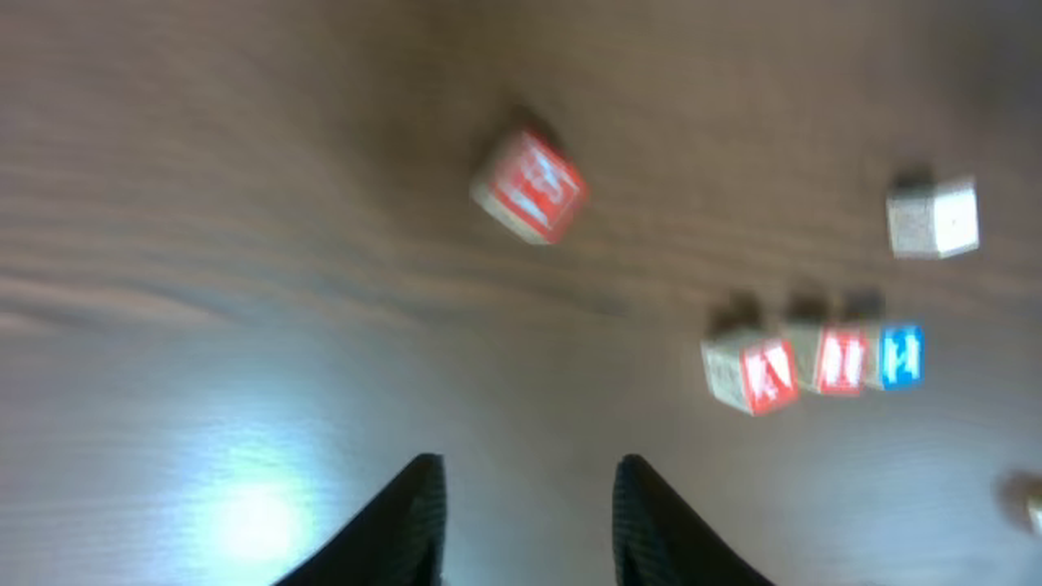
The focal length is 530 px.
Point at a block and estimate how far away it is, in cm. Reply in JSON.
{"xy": [751, 363], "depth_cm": 25.5}
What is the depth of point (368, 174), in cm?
22.2
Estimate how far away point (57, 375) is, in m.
0.196
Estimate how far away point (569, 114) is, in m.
0.246
